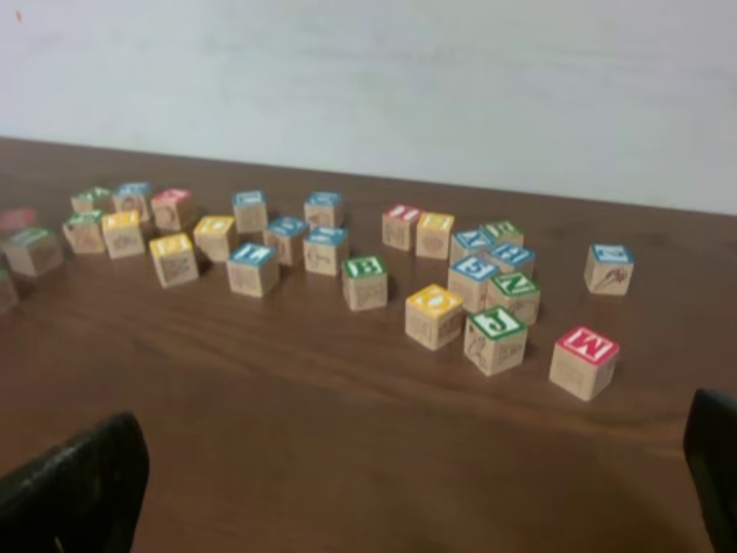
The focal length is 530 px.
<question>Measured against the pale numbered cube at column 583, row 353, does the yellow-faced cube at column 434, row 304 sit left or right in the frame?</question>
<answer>Left</answer>
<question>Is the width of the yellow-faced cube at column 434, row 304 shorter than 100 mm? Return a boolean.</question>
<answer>True</answer>
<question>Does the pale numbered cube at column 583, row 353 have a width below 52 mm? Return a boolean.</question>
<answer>True</answer>
